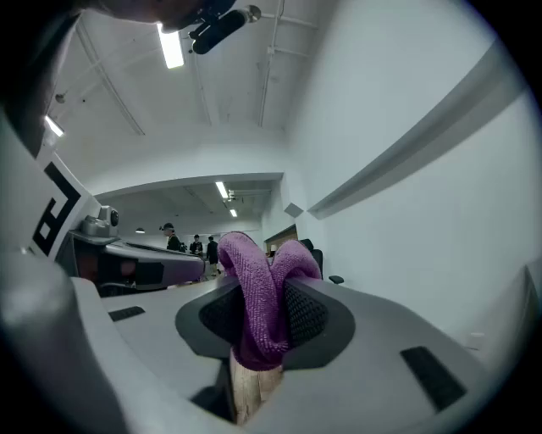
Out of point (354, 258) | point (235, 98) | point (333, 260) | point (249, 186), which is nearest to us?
point (354, 258)

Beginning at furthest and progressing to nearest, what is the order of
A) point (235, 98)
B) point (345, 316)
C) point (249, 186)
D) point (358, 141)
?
1. point (249, 186)
2. point (235, 98)
3. point (358, 141)
4. point (345, 316)

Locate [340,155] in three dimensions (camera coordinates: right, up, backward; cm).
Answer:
(60.1, 47.9, -91.2)

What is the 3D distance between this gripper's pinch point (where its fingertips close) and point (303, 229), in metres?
1.728

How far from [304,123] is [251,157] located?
91.5 cm

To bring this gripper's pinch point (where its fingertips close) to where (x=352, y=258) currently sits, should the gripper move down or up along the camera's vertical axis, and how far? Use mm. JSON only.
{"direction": "down", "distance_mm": 367}

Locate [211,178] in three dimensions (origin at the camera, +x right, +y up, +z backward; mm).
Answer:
(-864, 542, -1827)

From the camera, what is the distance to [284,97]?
1.590 meters

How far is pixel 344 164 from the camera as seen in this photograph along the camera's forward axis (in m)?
0.893

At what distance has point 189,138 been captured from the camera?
1867 millimetres

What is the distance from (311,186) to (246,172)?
0.948 m

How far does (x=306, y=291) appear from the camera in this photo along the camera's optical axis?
0.233ft

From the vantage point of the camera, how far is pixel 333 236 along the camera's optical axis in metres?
1.351

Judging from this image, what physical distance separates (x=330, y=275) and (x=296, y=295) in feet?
5.537

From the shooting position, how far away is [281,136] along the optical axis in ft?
6.875

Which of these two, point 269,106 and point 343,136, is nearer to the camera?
point 343,136

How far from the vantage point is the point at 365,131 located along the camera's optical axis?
2.052 ft

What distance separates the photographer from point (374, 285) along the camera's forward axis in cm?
76.9

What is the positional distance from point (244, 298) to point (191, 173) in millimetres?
2101

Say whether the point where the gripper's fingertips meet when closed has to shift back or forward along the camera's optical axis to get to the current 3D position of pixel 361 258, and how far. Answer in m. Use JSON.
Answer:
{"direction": "forward", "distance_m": 0.836}

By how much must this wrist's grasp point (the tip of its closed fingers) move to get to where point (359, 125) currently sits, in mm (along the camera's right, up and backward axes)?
(635, 655, -552)

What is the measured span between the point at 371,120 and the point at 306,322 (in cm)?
102.1

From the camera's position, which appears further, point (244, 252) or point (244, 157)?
point (244, 157)

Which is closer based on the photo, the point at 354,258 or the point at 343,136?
the point at 343,136

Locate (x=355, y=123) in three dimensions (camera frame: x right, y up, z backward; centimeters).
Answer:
(61.9, 64.0, -68.5)

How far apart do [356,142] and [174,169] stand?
2.328 metres

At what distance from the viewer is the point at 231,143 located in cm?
192.5
